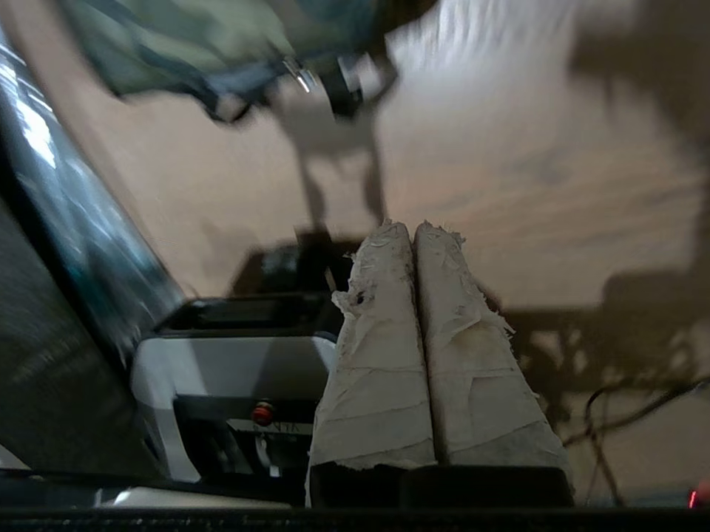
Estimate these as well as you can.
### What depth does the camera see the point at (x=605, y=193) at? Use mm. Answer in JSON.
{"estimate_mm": 569}

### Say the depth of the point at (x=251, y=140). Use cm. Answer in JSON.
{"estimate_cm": 70}

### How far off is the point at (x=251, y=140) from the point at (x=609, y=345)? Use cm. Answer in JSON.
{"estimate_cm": 59}

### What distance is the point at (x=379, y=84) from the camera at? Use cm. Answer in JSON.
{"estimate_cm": 61}

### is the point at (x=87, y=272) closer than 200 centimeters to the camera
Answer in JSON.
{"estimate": true}

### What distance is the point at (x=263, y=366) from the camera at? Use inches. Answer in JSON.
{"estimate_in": 23}

